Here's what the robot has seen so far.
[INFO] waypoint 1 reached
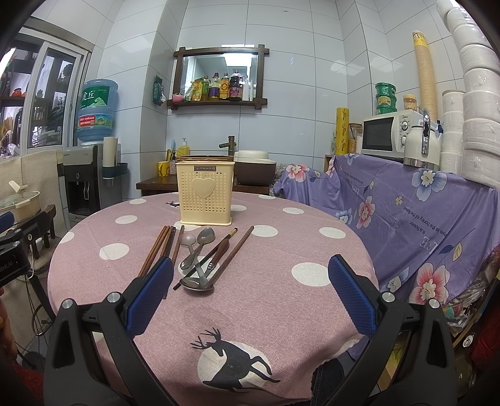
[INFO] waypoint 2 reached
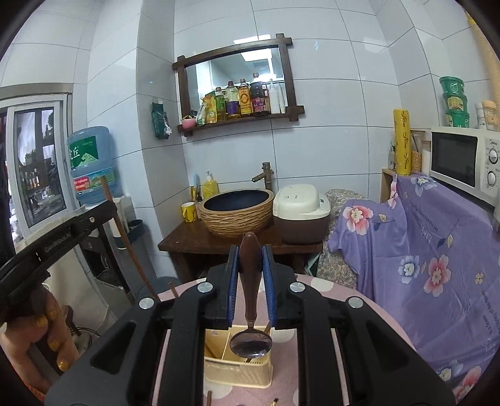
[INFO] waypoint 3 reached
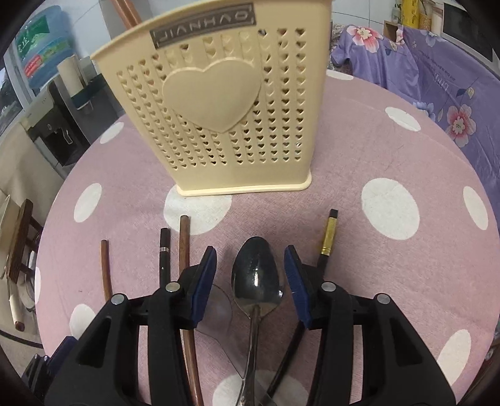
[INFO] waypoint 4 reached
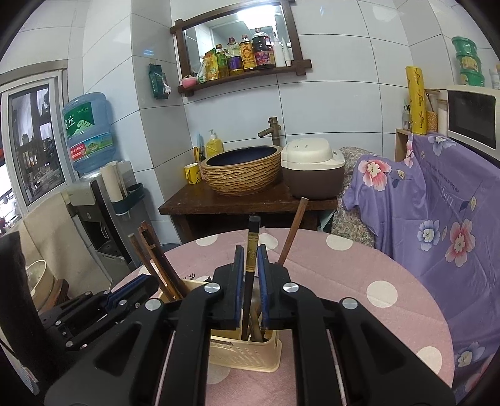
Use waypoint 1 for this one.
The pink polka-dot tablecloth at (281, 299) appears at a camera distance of 234 mm.
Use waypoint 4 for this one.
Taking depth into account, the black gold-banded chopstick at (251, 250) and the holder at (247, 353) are 143 mm apart.
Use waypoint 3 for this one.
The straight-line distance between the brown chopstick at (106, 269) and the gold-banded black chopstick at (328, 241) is 212 mm.
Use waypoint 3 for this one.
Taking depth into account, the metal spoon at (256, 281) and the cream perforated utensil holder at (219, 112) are 106 mm apart.
